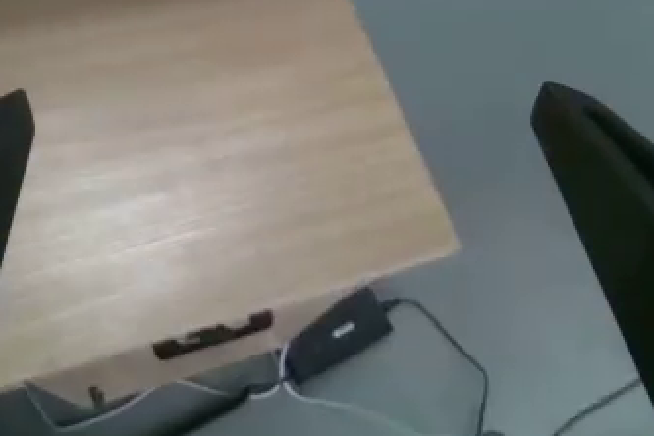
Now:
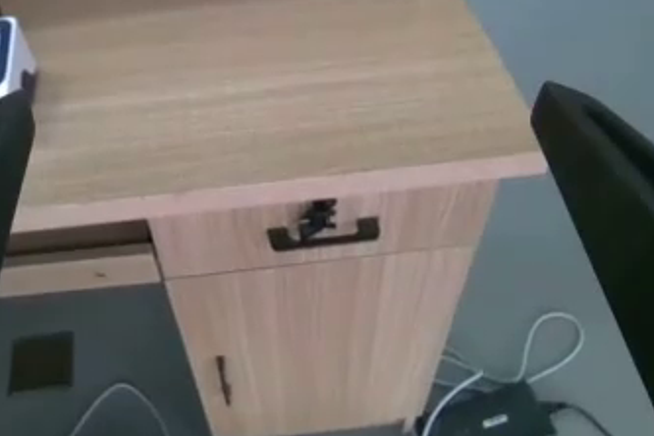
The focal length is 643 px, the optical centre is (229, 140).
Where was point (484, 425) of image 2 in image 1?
[333, 335]
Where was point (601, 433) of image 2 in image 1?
[429, 320]
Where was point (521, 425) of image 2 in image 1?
[365, 329]
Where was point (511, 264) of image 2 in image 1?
hidden
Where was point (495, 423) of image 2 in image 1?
[343, 331]
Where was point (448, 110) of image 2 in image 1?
[350, 193]
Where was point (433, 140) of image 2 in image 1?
[336, 241]
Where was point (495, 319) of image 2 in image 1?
hidden
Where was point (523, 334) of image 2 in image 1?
hidden
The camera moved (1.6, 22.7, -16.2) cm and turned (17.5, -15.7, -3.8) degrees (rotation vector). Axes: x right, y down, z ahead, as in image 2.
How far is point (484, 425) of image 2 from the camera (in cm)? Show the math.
Match in image 1: (333, 335)
Lens distortion: small
Without the rotation = (333, 335) rotated by (-17.5, 15.7, 3.8) degrees = (540, 630)
Parallax in y = 630 − 425 = 205 px
Pixels from centre = 630 − 140 = 490 px
Depth = (focal length × move down − pixels from centre × move ahead) ÷ parallax = (643 × 22.7 − 490 × (-16.2)) ÷ 205 = (14596.1 − (-7938)) ÷ 205 = 22534.1 ÷ 205 = 109.9 cm
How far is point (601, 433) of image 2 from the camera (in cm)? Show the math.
Match in image 1: (429, 320)
Lens distortion: small
Without the rotation = (429, 320) rotated by (-17.5, 15.7, 3.8) degrees = (679, 636)
Parallax in y = 636 − 433 = 203 px
Pixels from centre = 636 − 140 = 496 px
Depth = (focal length × move down − pixels from centre × move ahead) ÷ parallax = (643 × 22.7 − 496 × (-16.2)) ÷ 203 = (14596.1 − (-8035.2)) ÷ 203 = 22631.3 ÷ 203 = 111.5 cm
